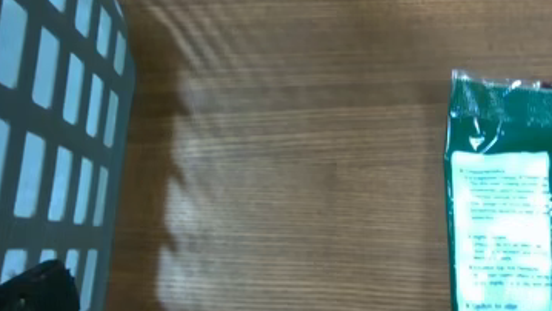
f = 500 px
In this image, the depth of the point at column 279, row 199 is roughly 28.3 centimeters.
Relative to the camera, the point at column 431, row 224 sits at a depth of 27.0 centimeters.
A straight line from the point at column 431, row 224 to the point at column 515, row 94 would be 8.9 centimeters long.
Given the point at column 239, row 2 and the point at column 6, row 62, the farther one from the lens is the point at column 239, row 2.
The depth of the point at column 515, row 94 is 27.2 centimeters.
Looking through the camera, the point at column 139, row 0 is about 31.8 centimeters away.
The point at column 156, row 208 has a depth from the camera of 29.1 centimeters.
